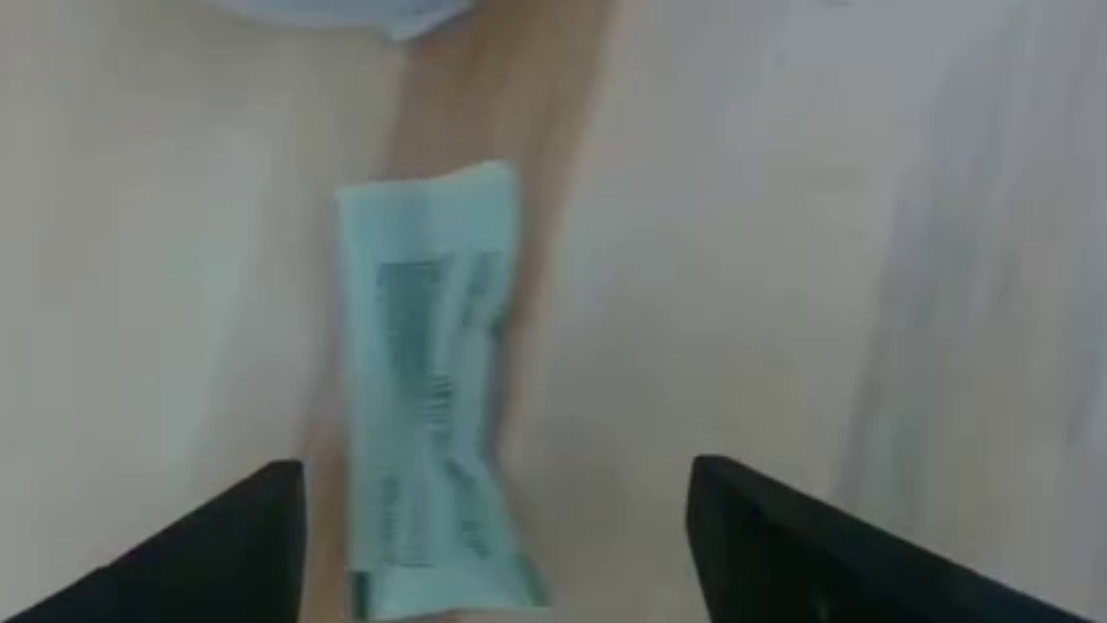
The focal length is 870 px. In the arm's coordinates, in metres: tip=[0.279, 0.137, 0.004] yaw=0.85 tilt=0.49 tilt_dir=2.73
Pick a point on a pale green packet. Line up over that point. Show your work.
Pale green packet: pixel (439, 562)
Going straight down, the gripper lands at: (511, 496)
Gap right in the image ≈ -0.009 m
Gap up in the image ≈ -0.009 m
Image right, in the arm's axes = (cos(yaw), sin(yaw)) = (cos(0.85), sin(0.85)) = (0.660, 0.751)
Image up, in the arm's axes = (-sin(yaw), cos(yaw)) = (-0.751, 0.660)
Move = gap right × image right + gap up × image up = -0.009 × (0.660, 0.751) + (-0.009) × (-0.751, 0.660) = (0.001, -0.013) m
New position = tip + move = (0.279, 0.137) + (0.001, -0.013) = (0.280, 0.124) m
Length of the move = √(0.001² + (-0.013)²) = 0.013 m
Lined up before the move (within 0.02 m)? 0.013 < 0.02, so yes
